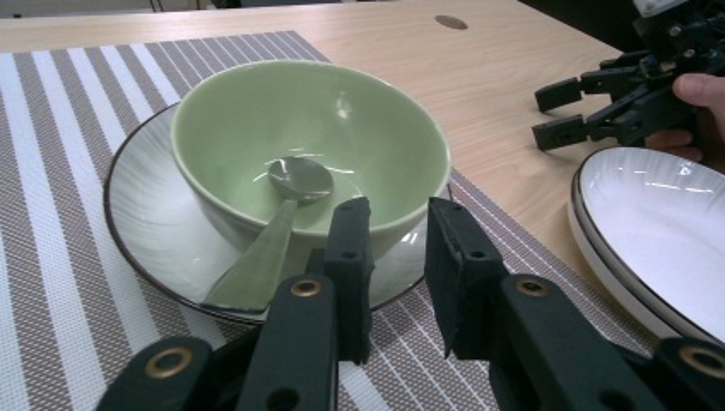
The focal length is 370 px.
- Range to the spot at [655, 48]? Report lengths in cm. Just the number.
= 27.2
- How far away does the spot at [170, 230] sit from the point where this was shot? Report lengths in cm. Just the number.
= 18.8
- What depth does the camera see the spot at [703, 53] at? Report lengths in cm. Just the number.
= 26.4
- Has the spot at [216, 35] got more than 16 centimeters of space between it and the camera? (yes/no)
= Yes
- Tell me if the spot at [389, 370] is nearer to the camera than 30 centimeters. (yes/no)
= Yes
